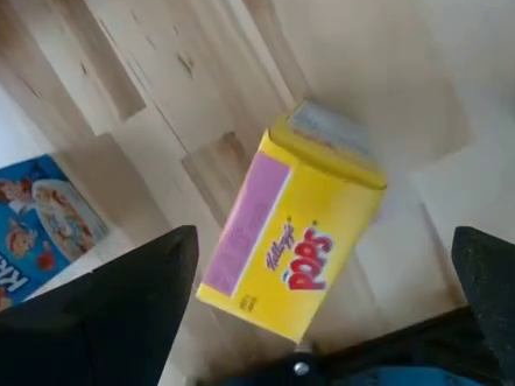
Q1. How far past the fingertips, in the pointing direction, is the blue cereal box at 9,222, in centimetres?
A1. 9.8 cm along the approach axis.

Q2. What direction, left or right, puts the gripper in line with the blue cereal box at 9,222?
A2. Left, I think.

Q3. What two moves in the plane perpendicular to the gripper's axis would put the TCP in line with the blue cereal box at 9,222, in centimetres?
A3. The gripper should go 17.7 cm left and 4.2 cm down.

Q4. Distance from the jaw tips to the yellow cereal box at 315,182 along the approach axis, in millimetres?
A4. That'd be 19 mm.

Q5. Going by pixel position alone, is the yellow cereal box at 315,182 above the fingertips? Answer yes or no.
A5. Yes.

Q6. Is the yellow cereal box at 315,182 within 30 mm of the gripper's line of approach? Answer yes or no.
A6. yes

